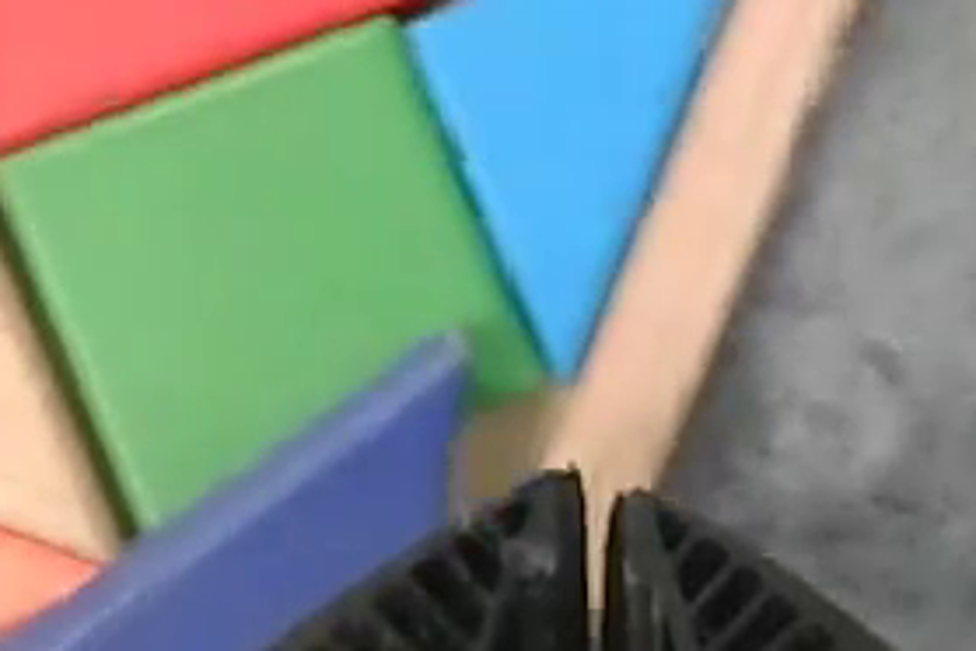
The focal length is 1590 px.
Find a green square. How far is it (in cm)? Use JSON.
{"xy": [257, 257], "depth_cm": 13.6}
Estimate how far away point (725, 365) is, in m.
0.153
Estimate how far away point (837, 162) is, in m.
0.154
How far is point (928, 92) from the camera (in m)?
0.155
